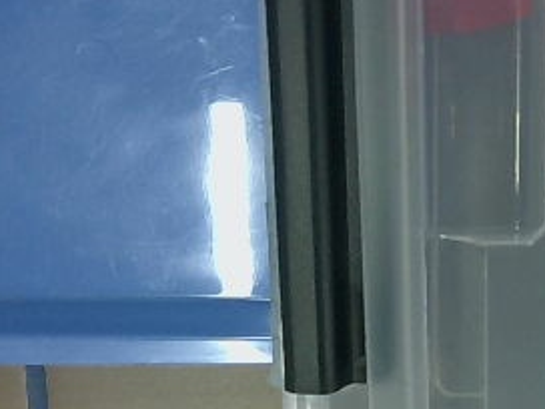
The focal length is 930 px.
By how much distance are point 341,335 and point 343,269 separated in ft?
0.06

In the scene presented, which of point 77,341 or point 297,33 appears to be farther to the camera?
point 77,341

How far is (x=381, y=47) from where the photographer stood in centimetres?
25.6

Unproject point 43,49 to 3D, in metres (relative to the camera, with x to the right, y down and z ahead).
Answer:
(-0.100, -0.068, 0.445)

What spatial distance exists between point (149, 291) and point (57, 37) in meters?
0.12

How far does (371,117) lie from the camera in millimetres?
258

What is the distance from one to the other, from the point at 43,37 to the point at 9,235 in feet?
0.31

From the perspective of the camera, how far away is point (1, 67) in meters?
0.45

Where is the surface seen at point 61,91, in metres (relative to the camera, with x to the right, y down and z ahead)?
(-0.094, -0.050, 0.446)

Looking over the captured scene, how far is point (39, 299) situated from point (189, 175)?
9.6 cm

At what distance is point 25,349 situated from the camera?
17.46 inches

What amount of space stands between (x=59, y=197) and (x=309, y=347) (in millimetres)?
223

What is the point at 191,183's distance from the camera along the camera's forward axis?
443 millimetres

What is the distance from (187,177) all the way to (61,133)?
6.0cm

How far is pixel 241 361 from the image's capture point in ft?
1.40

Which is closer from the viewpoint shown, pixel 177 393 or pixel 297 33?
pixel 297 33

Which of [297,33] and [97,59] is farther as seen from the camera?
[97,59]

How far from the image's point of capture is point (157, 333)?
43.7cm

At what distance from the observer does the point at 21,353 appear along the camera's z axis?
17.49 inches

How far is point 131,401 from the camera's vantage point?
466 millimetres

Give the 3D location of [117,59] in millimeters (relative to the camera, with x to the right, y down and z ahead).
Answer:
(-68, -64, 440)
